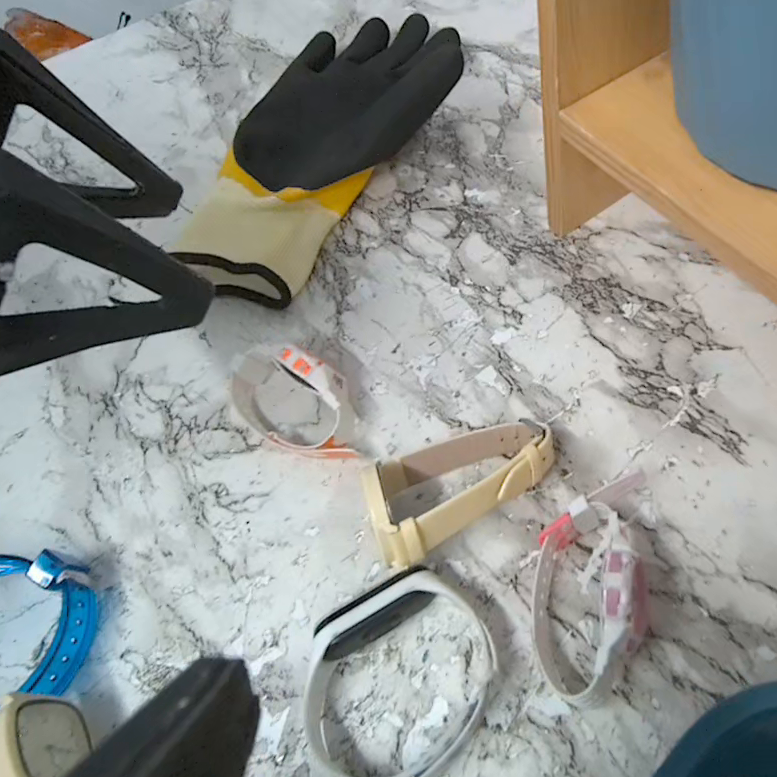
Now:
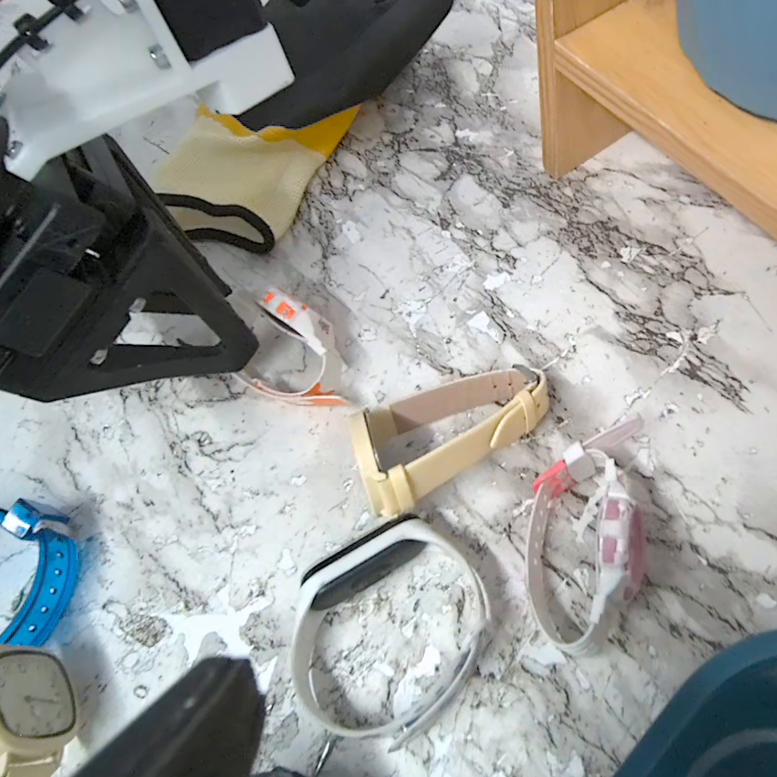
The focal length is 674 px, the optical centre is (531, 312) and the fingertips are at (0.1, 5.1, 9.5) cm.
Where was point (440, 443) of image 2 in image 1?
[449, 495]
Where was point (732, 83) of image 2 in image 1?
[726, 152]
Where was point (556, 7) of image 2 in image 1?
[561, 80]
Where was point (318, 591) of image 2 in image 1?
[330, 642]
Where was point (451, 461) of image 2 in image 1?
[460, 513]
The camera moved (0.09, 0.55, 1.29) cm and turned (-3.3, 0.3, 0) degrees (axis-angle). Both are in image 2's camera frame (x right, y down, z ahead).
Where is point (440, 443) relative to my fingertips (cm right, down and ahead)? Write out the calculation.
In image 1: (449, 495)
Lens distortion: small, but non-square pixels can throw off triangulation
Depth ≈ 27.7 cm
Right of the camera ≈ -3.7 cm
Down from the camera ≈ 5.0 cm
Offset = (right, down, depth) - fingertips = (-3.7, 5.0, 27.7) - (0.1, 5.1, 9.5) = (-3.8, -0.1, 18.2) cm
Would closing now pinch that exact spot? no
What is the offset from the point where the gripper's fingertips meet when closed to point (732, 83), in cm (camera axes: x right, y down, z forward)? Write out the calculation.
In image 1: (726, 152)
Lens distortion: small, but non-square pixels can throw off triangulation
Depth ≈ 25.5 cm
Right of the camera ≈ 7.6 cm
Down from the camera ≈ -8.1 cm
Offset = (right, down, depth) - fingertips = (7.6, -8.1, 25.5) - (0.1, 5.1, 9.5) = (7.5, -13.2, 16.0) cm
Would closing now pinch that exact spot? no
